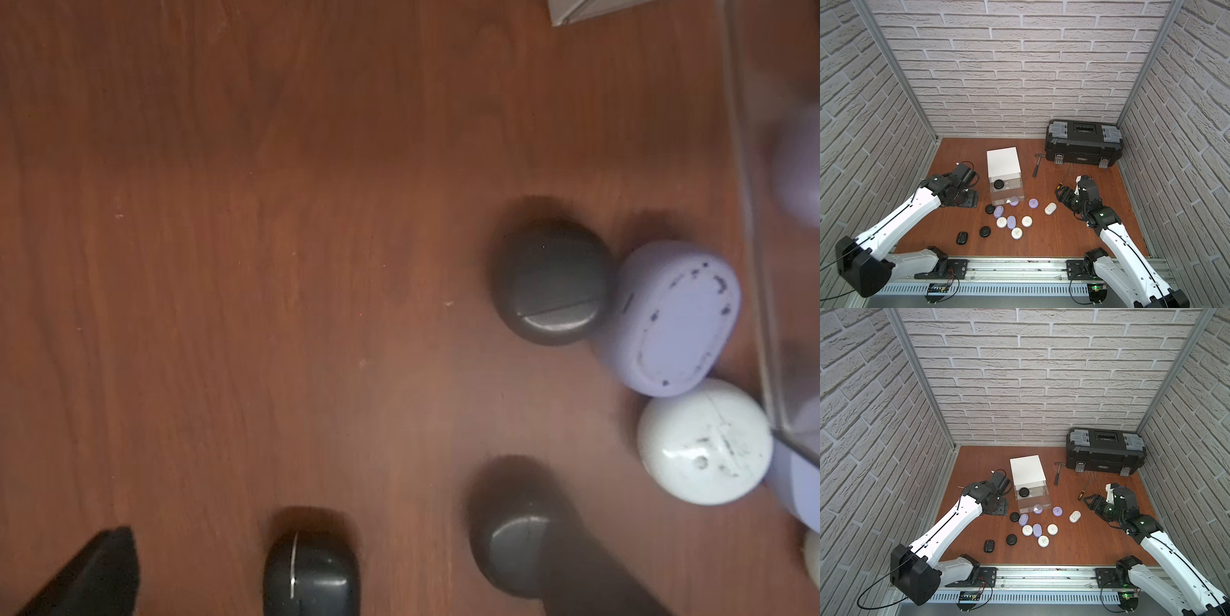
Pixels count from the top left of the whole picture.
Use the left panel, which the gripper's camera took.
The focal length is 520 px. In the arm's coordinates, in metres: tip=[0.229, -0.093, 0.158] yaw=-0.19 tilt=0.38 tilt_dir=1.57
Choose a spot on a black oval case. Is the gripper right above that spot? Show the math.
Black oval case: pixel (310, 580)
Going straight down, the gripper lands at: (367, 328)
Gap right in the image ≈ -0.026 m
Gap up in the image ≈ -0.104 m
Image right, in the arm's axes = (cos(yaw), sin(yaw)) = (cos(-0.19), sin(-0.19)) = (0.982, -0.189)
Image up, in the arm's axes = (-sin(yaw), cos(yaw)) = (0.189, 0.982)
Move = gap right * image right + gap up * image up = -0.026 * (0.982, -0.189) + (-0.104) * (0.189, 0.982) = (-0.045, -0.097) m
New position = tip + move = (0.229, -0.093) + (-0.045, -0.097) = (0.184, -0.190) m
Length of the move = sqrt((-0.045)^2 + (-0.097)^2) = 0.107 m
Lined up (within 0.02 m)? 0.107 >= 0.02, so no
